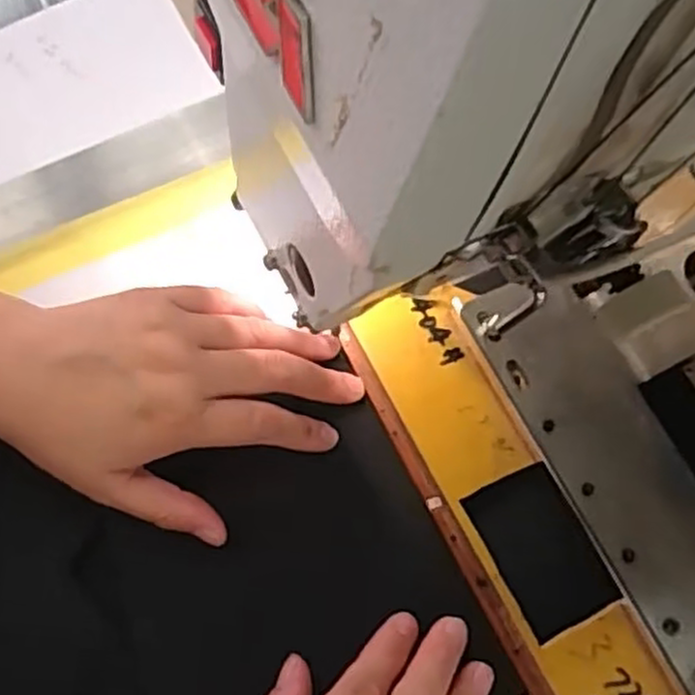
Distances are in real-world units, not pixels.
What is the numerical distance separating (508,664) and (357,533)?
3.15 inches

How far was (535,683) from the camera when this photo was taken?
0.311m

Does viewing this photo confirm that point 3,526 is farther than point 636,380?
No

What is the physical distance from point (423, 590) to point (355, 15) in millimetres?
242

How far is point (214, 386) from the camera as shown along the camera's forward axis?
298 mm

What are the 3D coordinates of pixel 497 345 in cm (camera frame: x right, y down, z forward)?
(6.3, 0.1, 34.7)

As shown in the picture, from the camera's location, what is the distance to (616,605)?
1.062 feet

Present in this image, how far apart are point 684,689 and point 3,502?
0.292 m

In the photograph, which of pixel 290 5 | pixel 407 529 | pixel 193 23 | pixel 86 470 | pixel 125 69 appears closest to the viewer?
pixel 290 5

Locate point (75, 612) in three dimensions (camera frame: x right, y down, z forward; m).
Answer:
(-0.115, 0.114, 0.291)

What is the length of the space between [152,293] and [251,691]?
171 mm

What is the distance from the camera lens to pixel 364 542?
32.0 cm

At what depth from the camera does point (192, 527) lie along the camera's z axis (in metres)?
0.301

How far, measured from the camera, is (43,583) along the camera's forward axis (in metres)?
0.293

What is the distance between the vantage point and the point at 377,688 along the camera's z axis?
0.277m

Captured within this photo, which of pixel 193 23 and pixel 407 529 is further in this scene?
pixel 407 529

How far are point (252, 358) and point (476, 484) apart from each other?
11.4 cm

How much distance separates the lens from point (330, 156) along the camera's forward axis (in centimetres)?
16.2

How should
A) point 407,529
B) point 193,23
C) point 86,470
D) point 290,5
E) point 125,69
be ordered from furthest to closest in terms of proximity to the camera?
point 125,69, point 407,529, point 86,470, point 193,23, point 290,5

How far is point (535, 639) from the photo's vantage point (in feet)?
1.036

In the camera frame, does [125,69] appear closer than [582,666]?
No

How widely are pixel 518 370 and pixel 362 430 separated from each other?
0.072 meters

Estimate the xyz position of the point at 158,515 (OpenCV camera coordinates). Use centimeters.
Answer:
(-8.0, 7.2, 29.8)
